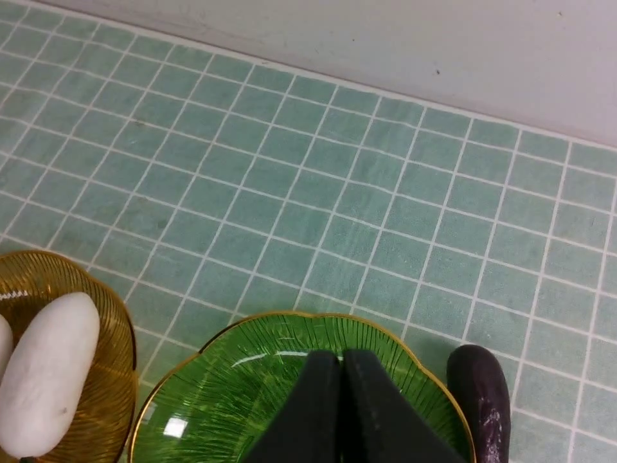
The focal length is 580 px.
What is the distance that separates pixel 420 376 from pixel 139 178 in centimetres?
32.6

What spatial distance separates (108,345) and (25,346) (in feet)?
0.198

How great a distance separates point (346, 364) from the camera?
106mm

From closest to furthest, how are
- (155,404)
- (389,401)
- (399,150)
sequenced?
(389,401), (155,404), (399,150)

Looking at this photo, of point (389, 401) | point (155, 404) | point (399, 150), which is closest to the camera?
point (389, 401)

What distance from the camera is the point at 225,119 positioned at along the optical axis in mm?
599

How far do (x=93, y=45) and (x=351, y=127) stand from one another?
306 mm

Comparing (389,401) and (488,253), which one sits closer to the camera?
(389,401)

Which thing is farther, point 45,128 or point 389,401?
point 45,128

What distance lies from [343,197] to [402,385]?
0.189 m

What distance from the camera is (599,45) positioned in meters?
0.468

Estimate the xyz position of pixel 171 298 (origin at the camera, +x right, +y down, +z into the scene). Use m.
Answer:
(-0.120, 0.058, 0.513)

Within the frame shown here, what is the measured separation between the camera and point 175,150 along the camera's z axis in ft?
1.922

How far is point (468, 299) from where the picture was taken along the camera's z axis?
49.5 centimetres

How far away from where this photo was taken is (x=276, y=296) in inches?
19.96

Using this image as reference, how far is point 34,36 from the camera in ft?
2.187

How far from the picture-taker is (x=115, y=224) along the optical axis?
0.551m

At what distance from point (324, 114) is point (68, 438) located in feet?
1.222

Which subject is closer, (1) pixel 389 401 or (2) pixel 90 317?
(1) pixel 389 401

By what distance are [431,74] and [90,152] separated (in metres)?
0.345

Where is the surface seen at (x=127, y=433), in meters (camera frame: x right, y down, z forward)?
(-0.134, 0.150, 0.435)

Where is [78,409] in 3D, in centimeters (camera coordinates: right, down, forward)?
(-18.3, 14.2, 46.6)

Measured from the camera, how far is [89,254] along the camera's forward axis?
0.538 m
